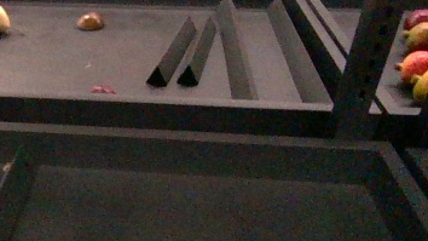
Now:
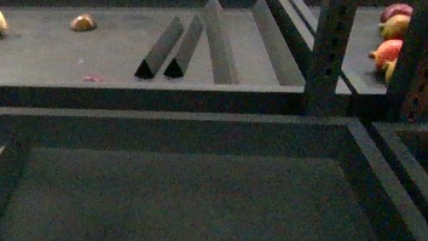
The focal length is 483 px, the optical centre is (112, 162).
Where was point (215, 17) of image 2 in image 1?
[230, 19]
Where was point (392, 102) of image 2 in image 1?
[426, 125]
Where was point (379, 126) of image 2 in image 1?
[413, 153]
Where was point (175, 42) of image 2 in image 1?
[188, 47]
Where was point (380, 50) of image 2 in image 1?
[407, 61]
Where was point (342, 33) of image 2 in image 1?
[380, 54]
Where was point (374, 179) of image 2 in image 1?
[410, 215]
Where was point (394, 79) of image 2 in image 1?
out of view
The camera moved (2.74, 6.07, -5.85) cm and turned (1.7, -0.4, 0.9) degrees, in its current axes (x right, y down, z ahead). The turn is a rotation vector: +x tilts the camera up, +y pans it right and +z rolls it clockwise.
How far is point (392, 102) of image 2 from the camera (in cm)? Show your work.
Same point in image 1: (426, 125)
Lens distortion: small
Corrected for the turn = (426, 125) rotated by (-1.7, 0.4, -0.9) degrees = (430, 134)
Shift in x = 430 − 392 = 38 px
Pixels from centre = 430 − 112 = 318 px
Depth = (focal length × move right − pixels from centre × move ahead) ÷ shift = (483 × 2.74 − 318 × (-5.85)) ÷ 38 = (1323.42 − (-1860.3)) ÷ 38 = 3183.72 ÷ 38 = 83.8 cm
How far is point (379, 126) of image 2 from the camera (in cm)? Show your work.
Same point in image 1: (413, 153)
Lens distortion: small
Corrected for the turn = (413, 153) rotated by (-1.7, 0.4, -0.9) degrees = (418, 163)
Shift in x = 418 − 379 = 39 px
Pixels from centre = 418 − 112 = 306 px
Depth = (focal length × move right − pixels from centre × move ahead) ÷ shift = (483 × 2.74 − 306 × (-5.85)) ÷ 39 = (1323.42 − (-1790.1)) ÷ 39 = 3113.52 ÷ 39 = 79.8 cm
